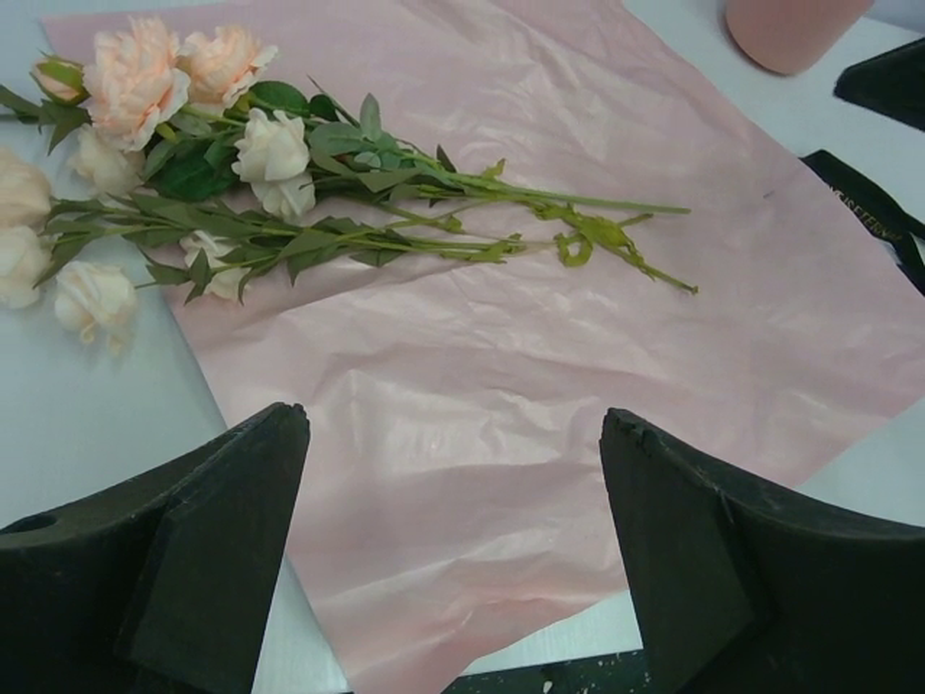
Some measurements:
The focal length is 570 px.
<question>Split the photo with one vertical cut so the bouquet and the small cream rose at (23, 256) land in different parts: is the small cream rose at (23, 256) in the right or left part?</question>
<answer>left</answer>
<question>To blur out the small cream rose at (23, 256) for privacy, which half of the image can stay sharp, right or left?</question>
<answer>right</answer>
<question>If you crop this photo a little at a time from the top edge, which of the small cream rose at (23, 256) or the bouquet gets cut off first?</question>
<answer>the bouquet</answer>
<question>Suppose the lens faces south horizontally: is the bouquet more to the east or west of the image centre?</question>
<answer>east</answer>
